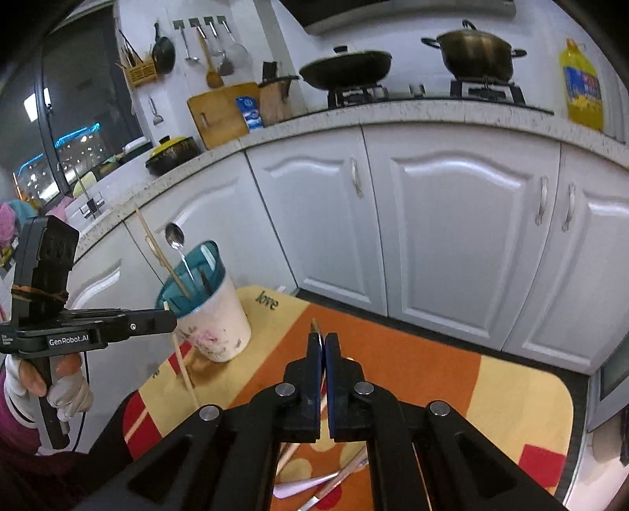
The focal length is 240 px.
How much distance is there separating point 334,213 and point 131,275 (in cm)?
63.1

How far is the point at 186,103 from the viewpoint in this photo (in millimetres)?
779

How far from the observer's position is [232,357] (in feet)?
1.10

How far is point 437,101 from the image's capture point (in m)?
0.32

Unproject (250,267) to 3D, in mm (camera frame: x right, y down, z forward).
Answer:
(-254, -44, 903)

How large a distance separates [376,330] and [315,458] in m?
0.18

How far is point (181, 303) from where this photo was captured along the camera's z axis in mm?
328

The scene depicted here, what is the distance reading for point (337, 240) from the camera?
2.561 ft

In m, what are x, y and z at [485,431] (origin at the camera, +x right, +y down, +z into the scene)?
(0.173, 0.155, 0.167)

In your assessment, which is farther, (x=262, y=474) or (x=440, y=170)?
(x=440, y=170)

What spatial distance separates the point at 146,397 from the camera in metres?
0.30

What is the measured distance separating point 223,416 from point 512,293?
0.68m

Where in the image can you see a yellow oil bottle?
[582, 90]

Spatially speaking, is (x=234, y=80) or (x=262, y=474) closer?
(x=262, y=474)

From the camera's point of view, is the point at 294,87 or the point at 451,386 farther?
the point at 294,87

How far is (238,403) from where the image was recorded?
274 mm

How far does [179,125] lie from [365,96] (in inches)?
36.57

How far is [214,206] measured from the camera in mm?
716
